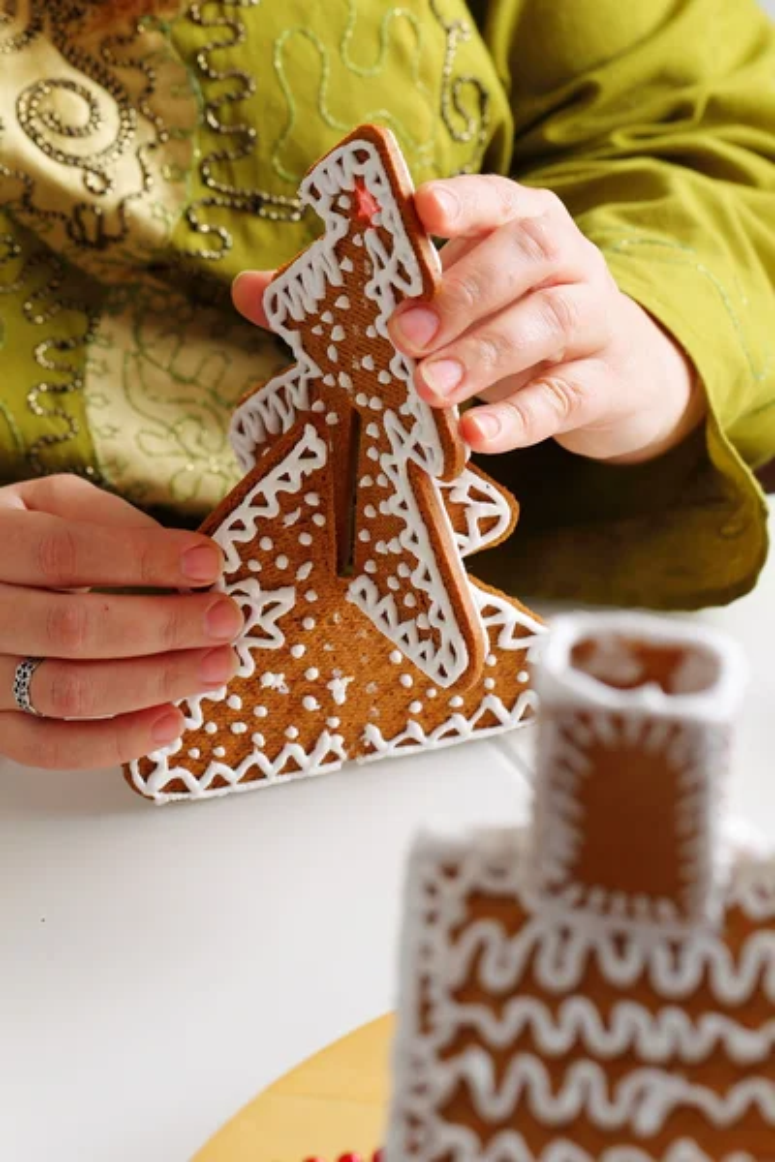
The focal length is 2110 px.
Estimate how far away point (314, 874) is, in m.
0.58
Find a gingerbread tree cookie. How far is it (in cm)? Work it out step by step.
Location: (349, 527)
Edge pixels: (338, 765), (378, 132)
Size in the image = √((378 − 338)² + (765 − 132)²) = 634 px
True size ≈ 16.5 cm
Depth = focal length × true size / size in the image = 2110 × 16.5 / 634 = 54.9 cm
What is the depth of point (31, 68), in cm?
65.0
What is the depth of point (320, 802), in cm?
60.6
